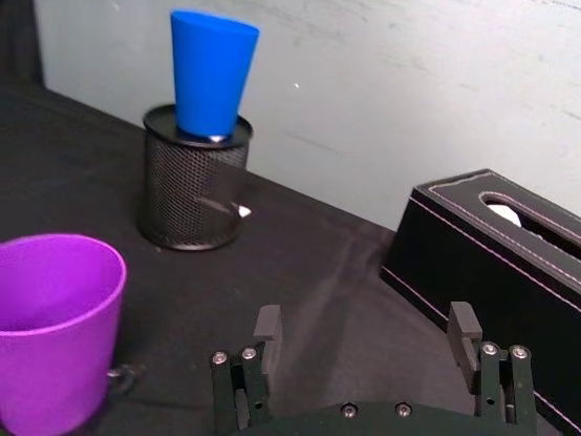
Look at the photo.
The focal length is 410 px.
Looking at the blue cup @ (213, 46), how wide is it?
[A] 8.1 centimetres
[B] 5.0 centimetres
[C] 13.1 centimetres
[B] 5.0 centimetres
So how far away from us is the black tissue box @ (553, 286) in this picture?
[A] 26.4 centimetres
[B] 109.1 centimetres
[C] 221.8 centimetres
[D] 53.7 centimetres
[A] 26.4 centimetres
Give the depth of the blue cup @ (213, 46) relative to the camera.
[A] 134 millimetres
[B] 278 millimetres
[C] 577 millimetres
[B] 278 millimetres
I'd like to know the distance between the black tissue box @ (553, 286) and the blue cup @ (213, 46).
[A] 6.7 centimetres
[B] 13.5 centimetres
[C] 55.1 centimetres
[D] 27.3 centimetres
[D] 27.3 centimetres
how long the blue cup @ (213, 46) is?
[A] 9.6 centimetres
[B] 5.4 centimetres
[A] 9.6 centimetres
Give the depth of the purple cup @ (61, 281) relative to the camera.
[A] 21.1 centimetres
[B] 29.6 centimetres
[A] 21.1 centimetres
